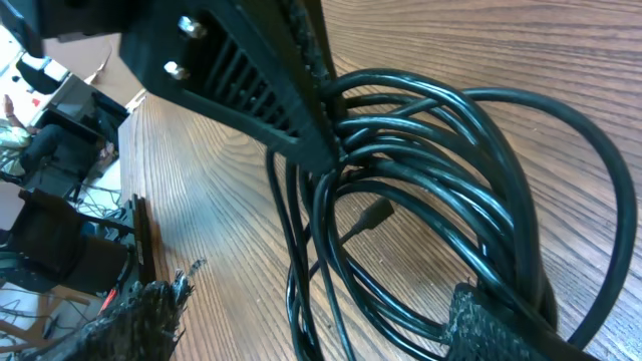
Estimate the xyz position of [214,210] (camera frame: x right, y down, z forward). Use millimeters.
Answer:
(-133, 40, 415)

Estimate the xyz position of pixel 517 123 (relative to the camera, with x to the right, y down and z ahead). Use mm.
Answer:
(148, -41, 240)

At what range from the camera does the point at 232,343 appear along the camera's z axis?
29.7 cm

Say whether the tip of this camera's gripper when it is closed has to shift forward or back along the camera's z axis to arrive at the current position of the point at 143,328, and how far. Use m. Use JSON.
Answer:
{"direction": "back", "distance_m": 0.022}

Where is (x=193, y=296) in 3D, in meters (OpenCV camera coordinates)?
(-0.138, 0.130, 0.358)

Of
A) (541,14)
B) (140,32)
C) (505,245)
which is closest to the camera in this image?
(505,245)

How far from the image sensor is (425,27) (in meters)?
0.348

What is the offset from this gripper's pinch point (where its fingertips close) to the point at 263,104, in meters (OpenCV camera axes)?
(-0.019, -0.061, 0.018)

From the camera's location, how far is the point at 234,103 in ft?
0.386

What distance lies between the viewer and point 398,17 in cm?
38.5

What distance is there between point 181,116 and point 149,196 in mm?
174

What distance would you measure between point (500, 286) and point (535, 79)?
0.229 meters

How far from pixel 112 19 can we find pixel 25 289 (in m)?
0.380

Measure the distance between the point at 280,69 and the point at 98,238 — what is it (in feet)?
1.311

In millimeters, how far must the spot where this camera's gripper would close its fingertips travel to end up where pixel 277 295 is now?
214

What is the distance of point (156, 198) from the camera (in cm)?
52.5

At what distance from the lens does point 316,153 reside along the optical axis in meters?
0.114

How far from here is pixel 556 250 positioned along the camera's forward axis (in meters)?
0.191

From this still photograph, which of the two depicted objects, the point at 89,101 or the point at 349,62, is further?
the point at 89,101

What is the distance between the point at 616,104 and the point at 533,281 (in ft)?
0.662

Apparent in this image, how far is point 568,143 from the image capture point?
214mm

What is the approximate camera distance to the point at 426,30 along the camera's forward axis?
0.346 m

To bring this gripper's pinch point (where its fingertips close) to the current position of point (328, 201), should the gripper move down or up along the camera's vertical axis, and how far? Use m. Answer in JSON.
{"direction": "up", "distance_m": 0.027}

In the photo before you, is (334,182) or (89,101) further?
(89,101)

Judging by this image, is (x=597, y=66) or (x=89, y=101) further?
(x=89, y=101)

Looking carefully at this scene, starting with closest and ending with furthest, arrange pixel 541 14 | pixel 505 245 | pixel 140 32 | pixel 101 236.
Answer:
pixel 505 245 < pixel 140 32 < pixel 541 14 < pixel 101 236

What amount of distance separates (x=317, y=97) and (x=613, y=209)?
19.2cm
